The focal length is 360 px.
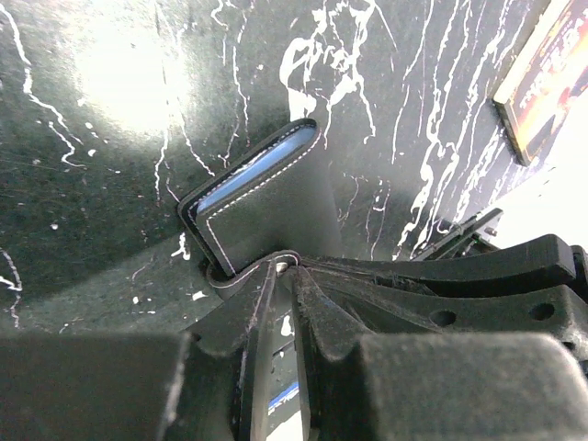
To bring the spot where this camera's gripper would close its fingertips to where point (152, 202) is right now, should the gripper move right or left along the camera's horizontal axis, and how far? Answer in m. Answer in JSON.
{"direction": "left", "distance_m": 0.052}

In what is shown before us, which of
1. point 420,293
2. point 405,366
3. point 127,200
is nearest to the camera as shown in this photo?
point 405,366

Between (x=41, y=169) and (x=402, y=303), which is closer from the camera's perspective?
(x=41, y=169)

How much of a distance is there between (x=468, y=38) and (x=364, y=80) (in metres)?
0.105

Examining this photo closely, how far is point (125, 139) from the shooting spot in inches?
4.97

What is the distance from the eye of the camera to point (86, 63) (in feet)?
0.354

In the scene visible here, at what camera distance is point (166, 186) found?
0.146 m

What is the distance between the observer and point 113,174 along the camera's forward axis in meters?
0.129

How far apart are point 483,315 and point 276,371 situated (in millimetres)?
204

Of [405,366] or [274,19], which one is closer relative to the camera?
[405,366]

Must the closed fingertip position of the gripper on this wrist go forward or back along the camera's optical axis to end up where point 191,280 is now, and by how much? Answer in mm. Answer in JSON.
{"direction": "forward", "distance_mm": 31}

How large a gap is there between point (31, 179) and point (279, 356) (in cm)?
22.6

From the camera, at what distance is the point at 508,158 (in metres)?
0.429

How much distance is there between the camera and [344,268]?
7.04 inches

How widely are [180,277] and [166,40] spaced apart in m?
0.103

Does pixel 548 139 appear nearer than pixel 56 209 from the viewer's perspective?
No

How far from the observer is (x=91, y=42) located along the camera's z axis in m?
0.106

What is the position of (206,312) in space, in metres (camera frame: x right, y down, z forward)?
(-0.045, 0.050, 0.200)

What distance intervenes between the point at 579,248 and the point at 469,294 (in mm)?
45

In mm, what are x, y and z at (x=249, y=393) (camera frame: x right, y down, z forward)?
(-7, 32, 67)

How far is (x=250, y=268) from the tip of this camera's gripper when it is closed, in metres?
0.030

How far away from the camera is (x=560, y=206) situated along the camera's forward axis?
61.5cm

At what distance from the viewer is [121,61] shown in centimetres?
11.4

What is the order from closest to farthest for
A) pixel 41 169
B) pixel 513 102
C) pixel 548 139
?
pixel 41 169 < pixel 513 102 < pixel 548 139

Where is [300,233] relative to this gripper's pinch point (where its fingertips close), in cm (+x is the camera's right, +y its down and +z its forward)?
(0.9, -1.3, 4.0)

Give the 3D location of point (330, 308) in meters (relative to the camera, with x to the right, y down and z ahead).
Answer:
(0.011, 0.022, 0.095)

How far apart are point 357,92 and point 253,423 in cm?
17.1
